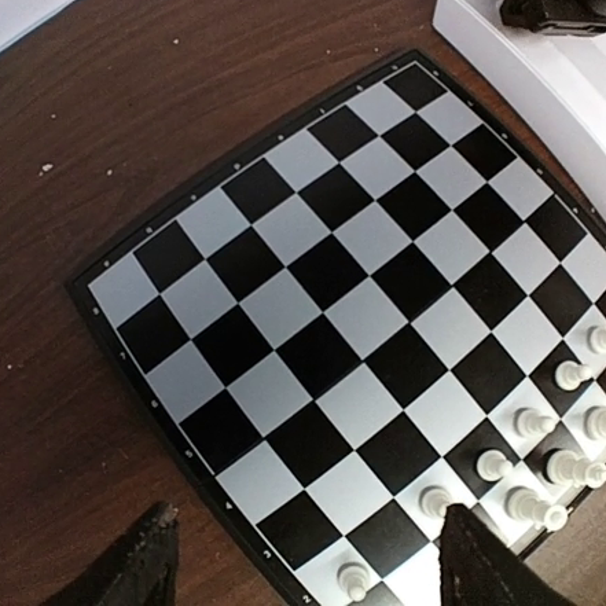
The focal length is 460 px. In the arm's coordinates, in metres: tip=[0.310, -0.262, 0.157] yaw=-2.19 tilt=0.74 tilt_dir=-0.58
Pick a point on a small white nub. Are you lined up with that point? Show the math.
Small white nub: at (572, 373)
Where the gripper would land if lowered straight down: (318, 478)
Gap right in the picture ≈ 0.135 m
Gap up in the picture ≈ 0.047 m
Picture right, in the arm's axes = (cos(yaw), sin(yaw)) = (cos(-2.19), sin(-2.19)) = (-0.580, -0.814)
Picture up, in the arm's axes = (-sin(yaw), cos(yaw)) = (0.814, -0.580)
Move = gap right · picture right + gap up · picture up = 0.135 · (-0.580, -0.814) + 0.047 · (0.814, -0.580) = (-0.040, -0.137) m
Goal = tip + move = (0.310, -0.262) + (-0.040, -0.137) = (0.270, -0.399) m
Length of the move = √((-0.040)² + (-0.137)²) = 0.143 m
Lined up (within 0.02 m)? 0.143 ≥ 0.02, so no
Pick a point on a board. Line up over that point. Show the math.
Board: at (334, 318)
Where the gripper would land if lowered straight down: (318, 478)
Gap right in the picture ≈ 0.009 m
Gap up in the picture ≈ 0.081 m
Picture right, in the arm's axes = (cos(yaw), sin(yaw)) = (cos(-2.19), sin(-2.19)) = (-0.580, -0.814)
Picture up, in the arm's axes = (-sin(yaw), cos(yaw)) = (0.814, -0.580)
Move = gap right · picture right + gap up · picture up = 0.009 · (-0.580, -0.814) + 0.081 · (0.814, -0.580) = (0.061, -0.054) m
Goal = tip + move = (0.310, -0.262) + (0.061, -0.054) = (0.371, -0.316) m
Length of the move = √(0.061² + (-0.054)²) = 0.081 m
Already lined up (within 0.02 m)? 0.081 ≥ 0.02, so no
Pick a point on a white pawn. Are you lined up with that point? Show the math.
White pawn: at (526, 506)
Where the gripper would land if lowered straight down: (318, 478)
Gap right in the picture ≈ 0.106 m
Gap up in the picture ≈ -0.021 m
Picture right, in the arm's axes = (cos(yaw), sin(yaw)) = (cos(-2.19), sin(-2.19)) = (-0.580, -0.814)
Picture up, in the arm's axes = (-sin(yaw), cos(yaw)) = (0.814, -0.580)
Move = gap right · picture right + gap up · picture up = 0.106 · (-0.580, -0.814) + (-0.021) · (0.814, -0.580) = (-0.079, -0.074) m
Goal = tip + move = (0.310, -0.262) + (-0.079, -0.074) = (0.231, -0.336) m
Length of the move = √((-0.079)² + (-0.074)²) = 0.108 m
Lined up (within 0.02 m)? 0.108 ≥ 0.02, so no
